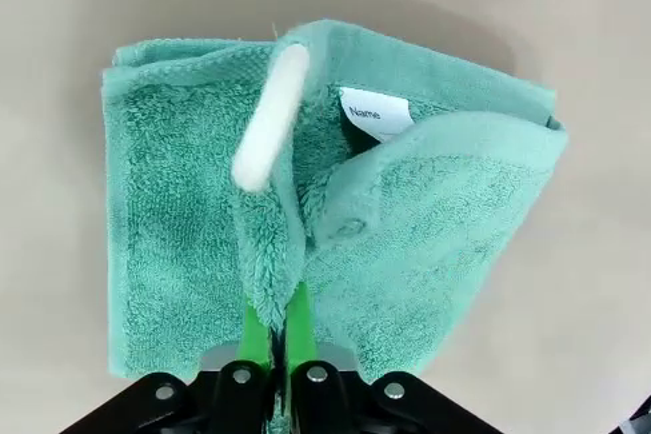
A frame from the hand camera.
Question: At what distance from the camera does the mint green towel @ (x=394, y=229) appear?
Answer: 17.4 centimetres

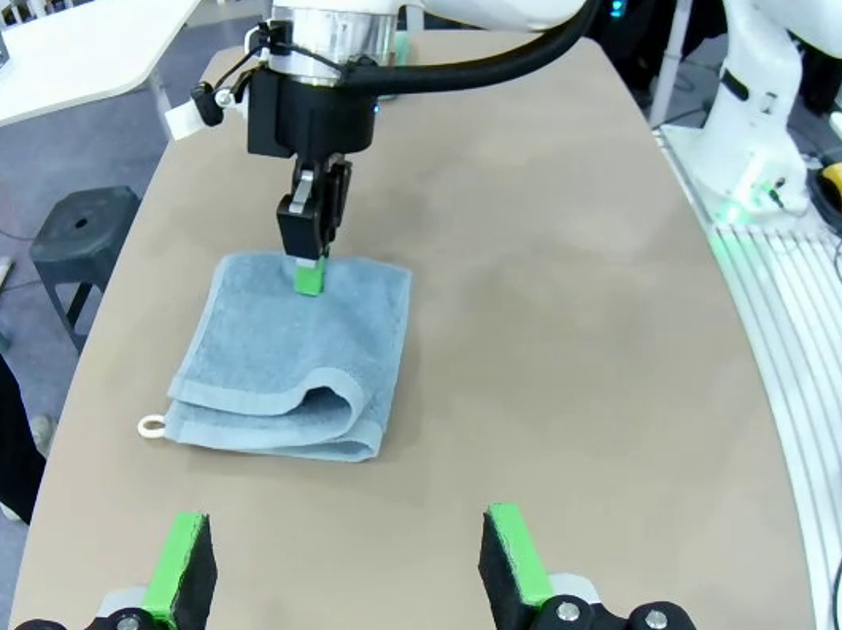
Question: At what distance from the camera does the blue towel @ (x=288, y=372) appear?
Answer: 45.3 centimetres

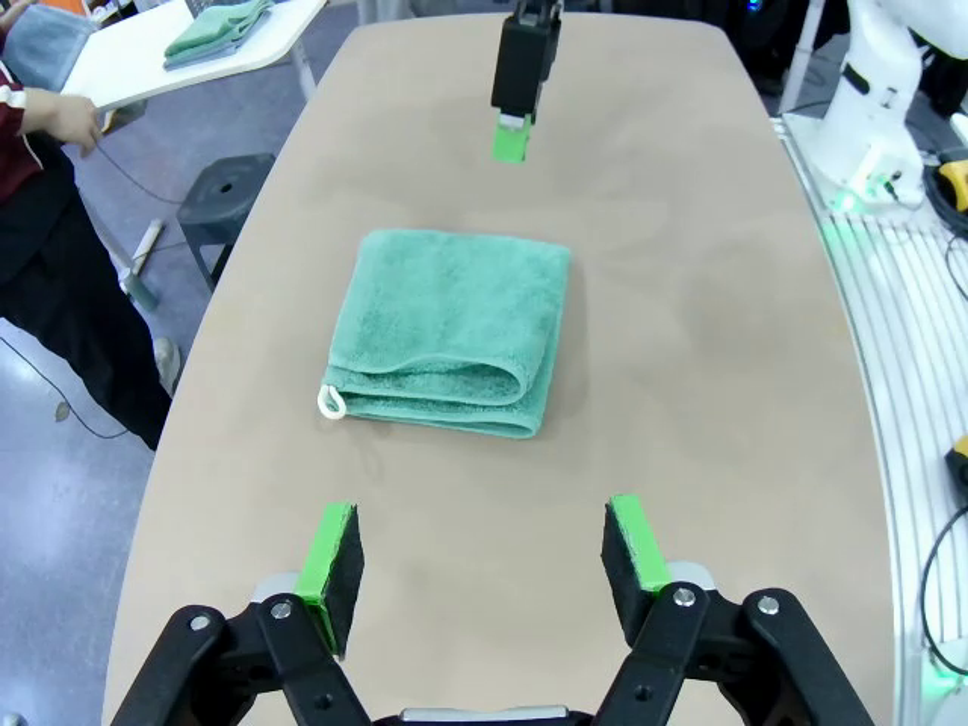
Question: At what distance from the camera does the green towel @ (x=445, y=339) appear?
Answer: 42.9 centimetres

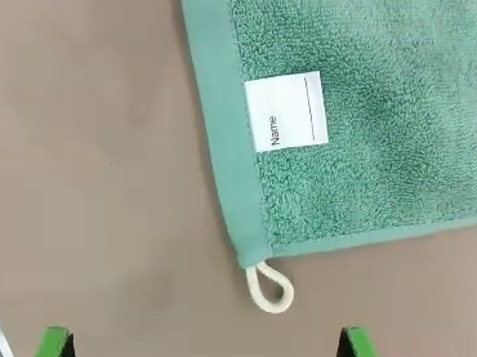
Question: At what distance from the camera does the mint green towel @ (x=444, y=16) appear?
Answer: 17.0 centimetres

